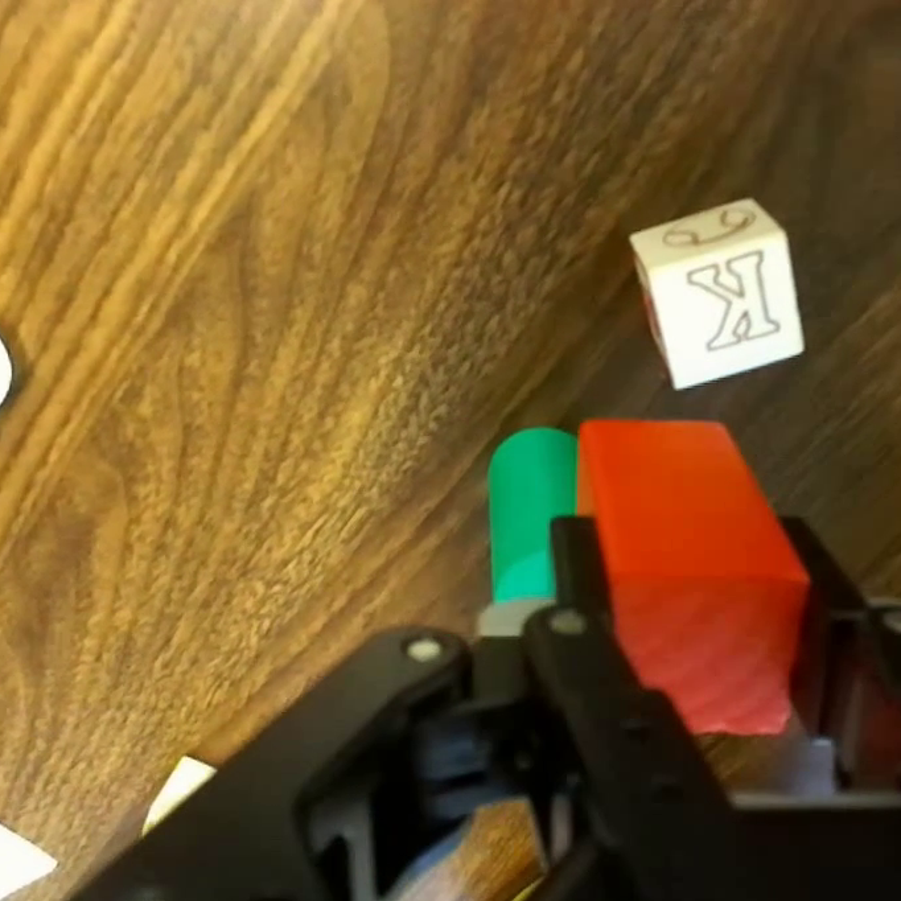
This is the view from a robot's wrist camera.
[request] How wide must the gripper open to fit around the pale lettered cube? Use metres.
[reply] ~0.032 metres.
[request] Which one's further back, the orange block or the pale lettered cube?
[reply] The pale lettered cube.
